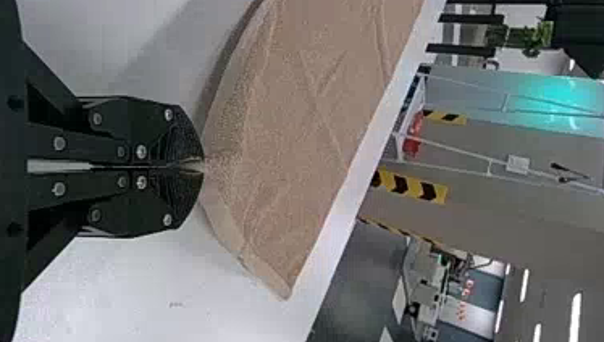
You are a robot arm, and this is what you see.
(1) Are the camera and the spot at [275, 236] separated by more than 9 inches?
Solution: yes
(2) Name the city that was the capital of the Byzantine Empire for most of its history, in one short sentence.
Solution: Constantinople was the capital of the Byzantine Empire for most of its history.
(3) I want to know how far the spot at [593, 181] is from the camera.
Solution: ~76.1 inches
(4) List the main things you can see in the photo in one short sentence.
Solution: A black gripper, a brown cloth on a white table, black-and-yellow striped markings, a green plant and some equipment in the background are visible.
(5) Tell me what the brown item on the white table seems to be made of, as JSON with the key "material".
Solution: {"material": "fabric"}
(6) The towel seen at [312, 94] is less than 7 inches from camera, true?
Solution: no
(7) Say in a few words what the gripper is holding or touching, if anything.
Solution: the edge of a brown cloth
